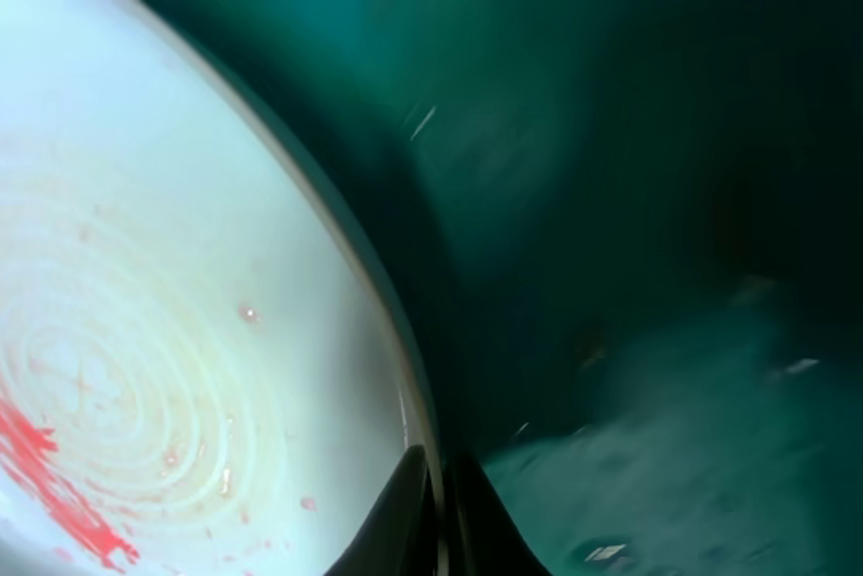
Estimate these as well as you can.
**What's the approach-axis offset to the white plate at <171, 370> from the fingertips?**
2.1 cm

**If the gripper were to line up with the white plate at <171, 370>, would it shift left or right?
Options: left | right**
left

